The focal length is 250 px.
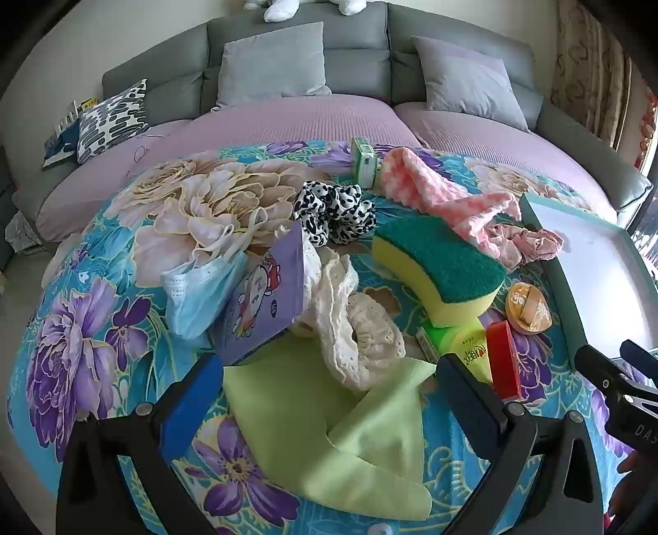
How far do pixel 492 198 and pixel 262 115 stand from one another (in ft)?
1.893

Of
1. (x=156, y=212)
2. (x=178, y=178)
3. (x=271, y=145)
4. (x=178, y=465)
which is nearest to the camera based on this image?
(x=178, y=465)

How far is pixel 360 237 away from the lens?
232 millimetres

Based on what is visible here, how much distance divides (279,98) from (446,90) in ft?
1.746

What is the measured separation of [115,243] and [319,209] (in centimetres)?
27.3

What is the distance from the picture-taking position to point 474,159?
36.6cm

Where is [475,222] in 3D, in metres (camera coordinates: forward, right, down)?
(0.173, 0.118, -0.049)

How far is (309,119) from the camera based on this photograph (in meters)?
0.482

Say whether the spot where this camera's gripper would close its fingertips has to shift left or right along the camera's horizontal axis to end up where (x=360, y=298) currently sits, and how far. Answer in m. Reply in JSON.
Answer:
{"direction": "right", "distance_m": 0.023}

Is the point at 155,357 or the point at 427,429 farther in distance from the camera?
the point at 155,357

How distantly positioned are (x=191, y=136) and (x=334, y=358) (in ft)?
2.181

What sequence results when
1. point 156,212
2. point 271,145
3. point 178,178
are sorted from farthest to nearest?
1. point 271,145
2. point 178,178
3. point 156,212

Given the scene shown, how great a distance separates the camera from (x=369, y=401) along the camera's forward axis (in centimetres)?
12.2

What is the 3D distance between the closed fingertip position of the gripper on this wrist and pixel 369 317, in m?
0.045

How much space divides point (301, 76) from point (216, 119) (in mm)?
322

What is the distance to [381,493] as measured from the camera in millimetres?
105

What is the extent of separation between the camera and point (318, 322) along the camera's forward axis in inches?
5.29

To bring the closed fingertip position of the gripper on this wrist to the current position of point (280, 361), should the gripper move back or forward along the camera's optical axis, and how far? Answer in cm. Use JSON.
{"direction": "forward", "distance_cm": 3.1}

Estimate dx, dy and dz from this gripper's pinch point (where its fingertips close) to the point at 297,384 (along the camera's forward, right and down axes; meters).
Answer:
(0.021, -0.019, 0.030)

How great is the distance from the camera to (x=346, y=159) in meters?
0.341

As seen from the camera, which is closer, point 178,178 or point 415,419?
point 415,419

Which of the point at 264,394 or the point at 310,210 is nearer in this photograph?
the point at 264,394

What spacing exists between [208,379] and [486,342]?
6.68 inches

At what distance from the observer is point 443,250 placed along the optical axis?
0.169 meters

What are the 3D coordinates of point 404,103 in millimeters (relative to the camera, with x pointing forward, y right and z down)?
(755, 294, -688)

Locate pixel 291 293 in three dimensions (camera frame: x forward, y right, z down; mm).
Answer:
(118, -17, 5)

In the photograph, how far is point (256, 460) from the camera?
11.9 centimetres
